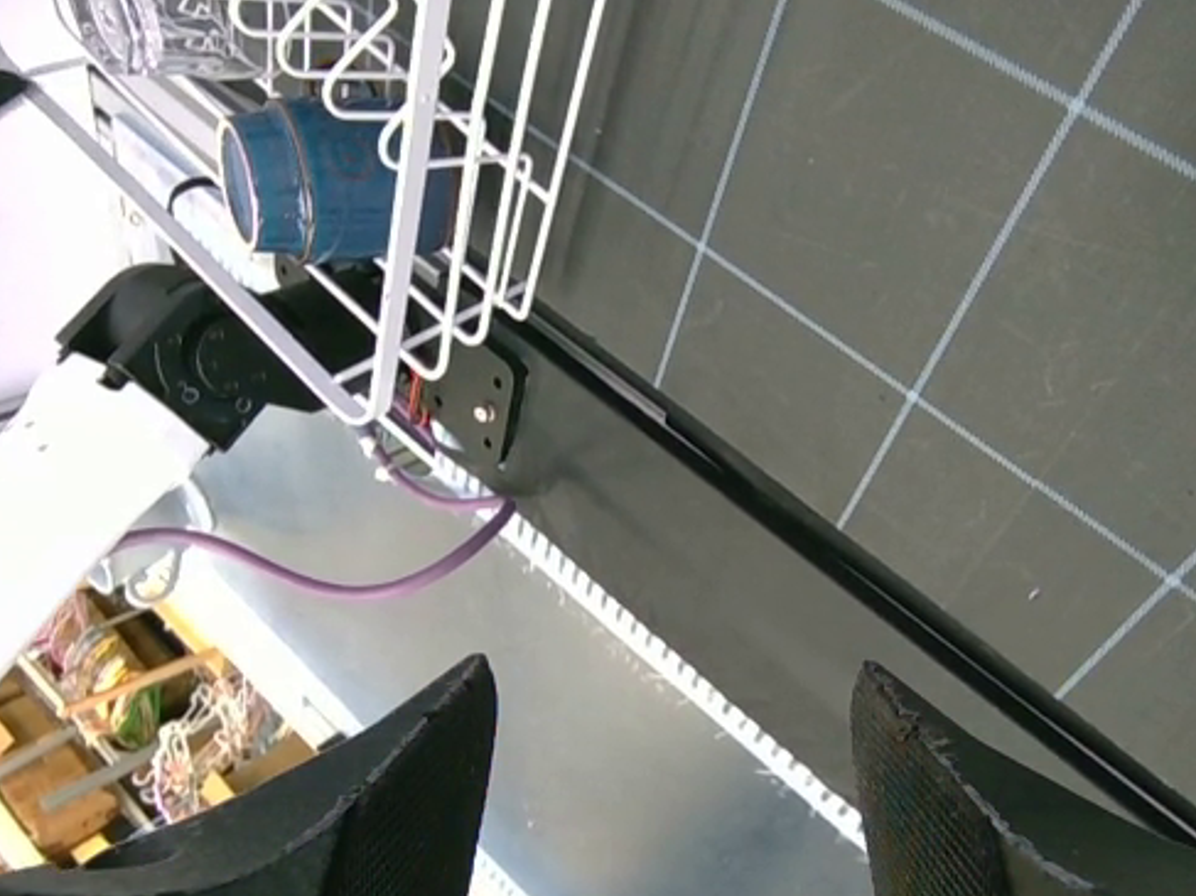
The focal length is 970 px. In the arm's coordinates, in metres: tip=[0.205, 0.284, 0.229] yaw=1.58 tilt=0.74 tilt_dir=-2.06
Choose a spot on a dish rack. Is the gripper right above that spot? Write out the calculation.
Dish rack: at (345, 13)
Where the gripper would land: (1127, 334)
Offset right in the picture ≈ -0.365 m
Offset up in the picture ≈ 0.078 m
Picture right, in the arm's axes = (cos(yaw), sin(yaw)) = (cos(1.58), sin(1.58)) = (-0.009, 1.000)
Picture up, in the arm's axes = (-sin(yaw), cos(yaw)) = (-1.000, -0.009)
Move = offset right × picture right + offset up × picture up = -0.365 × (-0.009, 1.000) + 0.078 × (-1.000, -0.009) = (-0.075, -0.366) m
Goal = tip + move = (0.205, 0.284) + (-0.075, -0.366) = (0.130, -0.082) m
Distance to move = √((-0.075)² + (-0.366)²) = 0.374 m
Lined up (within 0.02 m)? 0.374 ≥ 0.02, so no
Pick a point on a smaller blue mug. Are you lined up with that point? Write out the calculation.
Smaller blue mug: at (305, 180)
Where the gripper would land: (1127, 334)
Offset right in the picture ≈ -0.287 m
Offset up in the picture ≈ 0.025 m
Picture right, in the arm's axes = (cos(yaw), sin(yaw)) = (cos(1.58), sin(1.58)) = (-0.009, 1.000)
Picture up, in the arm's axes = (-sin(yaw), cos(yaw)) = (-1.000, -0.009)
Move = offset right × picture right + offset up × picture up = -0.287 × (-0.009, 1.000) + 0.025 × (-1.000, -0.009) = (-0.022, -0.287) m
Goal = tip + move = (0.205, 0.284) + (-0.022, -0.287) = (0.183, -0.003) m
Distance to move = √((-0.022)² + (-0.287)²) = 0.288 m
Lined up (within 0.02 m)? 0.288 ≥ 0.02, so no
